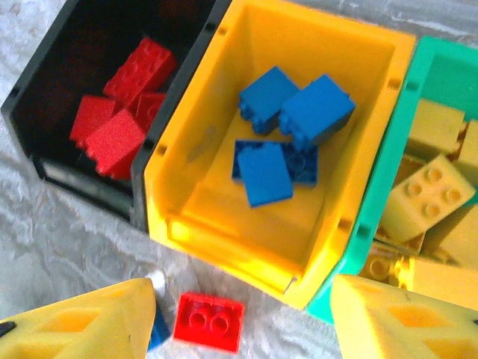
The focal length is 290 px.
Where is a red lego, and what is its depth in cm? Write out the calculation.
Location: (208, 321)
Opposite edges: (177, 314), (241, 328)
Size in the image = √((241 - 177)² + (328 - 314)²) = 66 px
Physical size ≈ 4.7 cm
Distance from the camera = focal length · physical size / size in the image = 290 · 4.7 / 66 = 20.7 cm
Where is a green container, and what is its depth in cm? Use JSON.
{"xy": [381, 194], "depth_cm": 15.5}
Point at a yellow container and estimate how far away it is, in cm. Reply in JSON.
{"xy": [223, 206], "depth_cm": 24.1}
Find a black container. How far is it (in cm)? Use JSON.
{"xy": [176, 97], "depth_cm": 18.5}
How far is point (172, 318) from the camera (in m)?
0.231
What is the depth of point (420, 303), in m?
0.070
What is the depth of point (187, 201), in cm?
23.6
